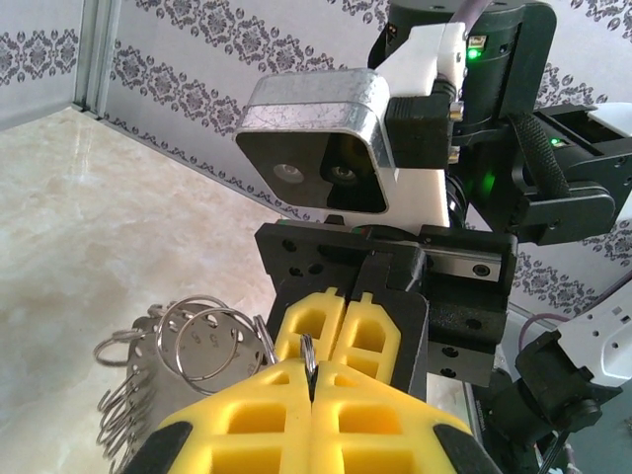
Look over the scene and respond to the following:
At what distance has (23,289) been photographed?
14.10 inches

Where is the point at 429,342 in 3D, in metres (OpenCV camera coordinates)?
(0.050, 0.042, 0.160)

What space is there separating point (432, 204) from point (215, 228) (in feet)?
1.48

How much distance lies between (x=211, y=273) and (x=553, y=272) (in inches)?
24.32

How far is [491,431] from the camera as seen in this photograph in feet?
1.53

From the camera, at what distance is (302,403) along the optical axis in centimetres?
7.1

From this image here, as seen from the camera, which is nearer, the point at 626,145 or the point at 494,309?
the point at 494,309

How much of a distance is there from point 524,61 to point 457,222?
77 mm

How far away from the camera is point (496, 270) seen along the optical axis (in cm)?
13.8

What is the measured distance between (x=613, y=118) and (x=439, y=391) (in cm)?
37.7

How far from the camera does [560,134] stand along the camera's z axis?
8.32 inches

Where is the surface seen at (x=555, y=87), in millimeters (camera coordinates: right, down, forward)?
(361, -224, 563)

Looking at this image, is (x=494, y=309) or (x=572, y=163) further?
(x=572, y=163)

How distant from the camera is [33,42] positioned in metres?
0.54

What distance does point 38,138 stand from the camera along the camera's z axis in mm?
530

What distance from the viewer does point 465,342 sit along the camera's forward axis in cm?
15.6

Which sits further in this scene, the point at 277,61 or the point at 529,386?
the point at 277,61

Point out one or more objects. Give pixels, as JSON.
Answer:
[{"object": "keyring", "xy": [188, 341]}]
